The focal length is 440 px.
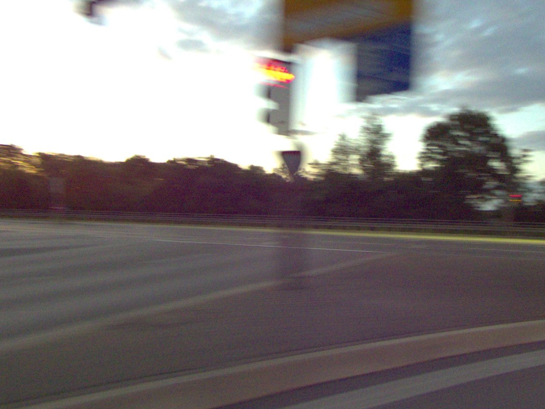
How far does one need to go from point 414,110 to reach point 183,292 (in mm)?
4777

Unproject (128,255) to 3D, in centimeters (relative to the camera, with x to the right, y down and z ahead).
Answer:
(-463, 157, 1425)

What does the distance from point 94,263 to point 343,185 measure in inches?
1367

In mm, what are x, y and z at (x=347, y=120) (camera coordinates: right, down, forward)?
(1113, -1194, 6485)

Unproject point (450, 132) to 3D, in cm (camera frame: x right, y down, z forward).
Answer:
(1684, -657, 4145)

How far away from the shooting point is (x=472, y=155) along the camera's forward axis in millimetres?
38641

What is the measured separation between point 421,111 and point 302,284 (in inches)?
131

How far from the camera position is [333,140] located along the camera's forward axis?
49.4 metres

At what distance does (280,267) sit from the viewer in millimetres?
11466

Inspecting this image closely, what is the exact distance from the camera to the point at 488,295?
6.92 meters

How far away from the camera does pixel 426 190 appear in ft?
137

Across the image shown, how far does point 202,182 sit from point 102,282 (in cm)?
4274

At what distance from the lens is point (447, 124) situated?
43.1m

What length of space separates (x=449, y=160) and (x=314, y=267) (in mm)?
33835

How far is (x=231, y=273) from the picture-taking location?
10218 millimetres

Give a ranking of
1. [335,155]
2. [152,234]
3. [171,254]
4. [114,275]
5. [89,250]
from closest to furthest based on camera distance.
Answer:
1. [114,275]
2. [171,254]
3. [89,250]
4. [152,234]
5. [335,155]

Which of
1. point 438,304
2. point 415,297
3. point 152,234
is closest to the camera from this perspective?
point 438,304

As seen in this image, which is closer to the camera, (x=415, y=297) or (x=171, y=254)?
(x=415, y=297)

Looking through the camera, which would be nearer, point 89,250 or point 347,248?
point 89,250

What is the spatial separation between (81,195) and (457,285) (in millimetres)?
60229

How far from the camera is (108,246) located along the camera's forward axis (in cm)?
1712

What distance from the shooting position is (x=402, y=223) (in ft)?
142

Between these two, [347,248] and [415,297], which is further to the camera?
[347,248]
